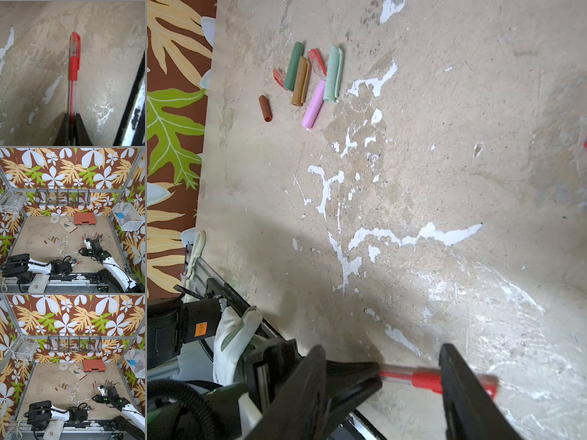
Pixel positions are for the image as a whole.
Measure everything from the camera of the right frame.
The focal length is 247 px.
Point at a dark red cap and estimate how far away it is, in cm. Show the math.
Location: (266, 109)
Edges: (262, 95), (269, 121)
Span in pixels = √((269 − 262)² + (121 − 95)²) = 27 px
True span ≈ 4.4 cm
Distance from the camera = focal length × true span ÷ span in pixels = 247 × 4.4 ÷ 27 = 40.3 cm
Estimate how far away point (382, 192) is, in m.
0.241
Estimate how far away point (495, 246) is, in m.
0.175
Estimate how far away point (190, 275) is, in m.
0.608
